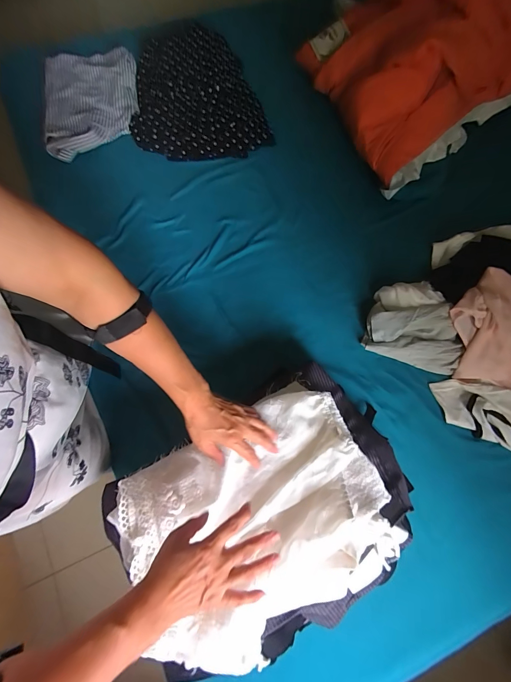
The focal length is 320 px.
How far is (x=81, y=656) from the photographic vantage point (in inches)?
11.18

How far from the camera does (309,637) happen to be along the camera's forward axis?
0.598 meters

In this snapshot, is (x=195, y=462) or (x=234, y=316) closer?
(x=195, y=462)

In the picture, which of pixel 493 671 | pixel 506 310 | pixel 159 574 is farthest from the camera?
pixel 493 671

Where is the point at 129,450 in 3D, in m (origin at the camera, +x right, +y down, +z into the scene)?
(-0.274, 0.238, 0.687)

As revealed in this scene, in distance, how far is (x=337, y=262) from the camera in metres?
0.796

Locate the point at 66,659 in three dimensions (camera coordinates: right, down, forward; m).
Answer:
(-0.168, 0.282, 0.280)

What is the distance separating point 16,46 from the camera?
1026mm

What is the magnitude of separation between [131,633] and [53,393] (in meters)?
0.269

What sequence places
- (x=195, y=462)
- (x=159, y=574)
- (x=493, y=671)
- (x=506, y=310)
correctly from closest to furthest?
1. (x=159, y=574)
2. (x=195, y=462)
3. (x=506, y=310)
4. (x=493, y=671)

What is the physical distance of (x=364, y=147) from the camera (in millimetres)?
858

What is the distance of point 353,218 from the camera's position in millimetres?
835

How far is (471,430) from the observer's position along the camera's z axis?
2.259 feet

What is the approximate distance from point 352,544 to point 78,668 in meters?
0.351

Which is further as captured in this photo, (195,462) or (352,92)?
(352,92)

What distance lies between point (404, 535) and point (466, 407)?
1.118ft

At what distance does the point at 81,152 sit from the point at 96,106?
0.527 ft

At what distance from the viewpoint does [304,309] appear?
76.4 cm

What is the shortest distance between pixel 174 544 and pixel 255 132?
98.3 centimetres

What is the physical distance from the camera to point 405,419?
0.694 metres

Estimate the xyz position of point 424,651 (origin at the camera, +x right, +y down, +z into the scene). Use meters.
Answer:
(0.316, 0.578, 0.589)

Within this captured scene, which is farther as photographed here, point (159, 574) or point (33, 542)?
point (33, 542)

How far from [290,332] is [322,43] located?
864 mm
